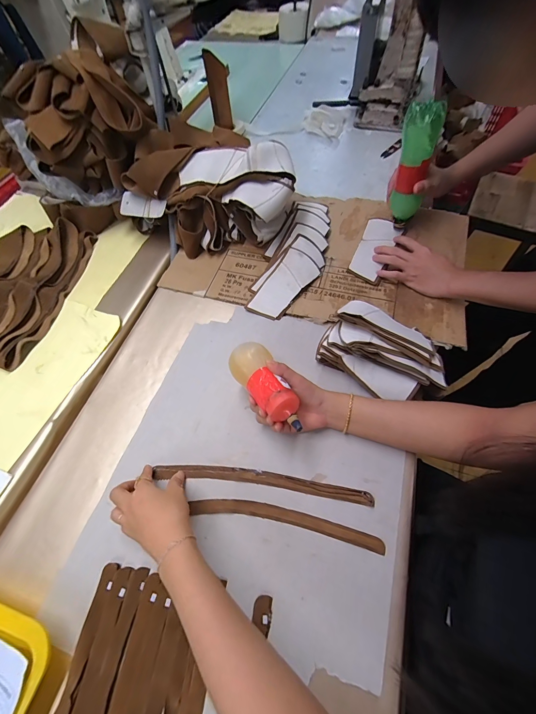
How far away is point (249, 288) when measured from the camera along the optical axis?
2.029 feet

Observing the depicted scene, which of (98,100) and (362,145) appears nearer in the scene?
(98,100)

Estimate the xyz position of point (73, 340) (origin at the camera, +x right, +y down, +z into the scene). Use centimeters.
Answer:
(-36.1, -3.0, 57.7)

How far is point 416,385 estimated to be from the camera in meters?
0.473

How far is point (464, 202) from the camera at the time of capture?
1.227 metres

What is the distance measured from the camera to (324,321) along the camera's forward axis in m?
0.575

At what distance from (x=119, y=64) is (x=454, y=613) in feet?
3.489

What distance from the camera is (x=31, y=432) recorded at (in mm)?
485

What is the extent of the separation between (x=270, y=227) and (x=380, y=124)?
525mm

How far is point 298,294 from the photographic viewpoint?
1.976ft

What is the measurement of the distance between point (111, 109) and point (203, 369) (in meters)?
0.519

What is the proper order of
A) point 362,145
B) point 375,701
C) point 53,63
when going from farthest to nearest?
1. point 362,145
2. point 53,63
3. point 375,701

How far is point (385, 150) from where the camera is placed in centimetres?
81.3

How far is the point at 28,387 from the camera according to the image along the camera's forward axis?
1.753 ft

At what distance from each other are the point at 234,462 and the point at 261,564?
0.132 m

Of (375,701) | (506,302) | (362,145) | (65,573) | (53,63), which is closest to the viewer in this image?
(375,701)

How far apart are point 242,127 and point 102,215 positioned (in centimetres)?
46.4

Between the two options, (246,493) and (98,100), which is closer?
(246,493)

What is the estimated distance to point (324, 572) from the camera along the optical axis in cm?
38.8

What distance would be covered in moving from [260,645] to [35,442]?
0.427 m

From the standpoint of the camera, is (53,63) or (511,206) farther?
(511,206)

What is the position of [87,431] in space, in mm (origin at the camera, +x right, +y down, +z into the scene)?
(-287, 119, 493)

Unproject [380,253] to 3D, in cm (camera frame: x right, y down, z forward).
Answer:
(22.4, -20.7, 62.1)
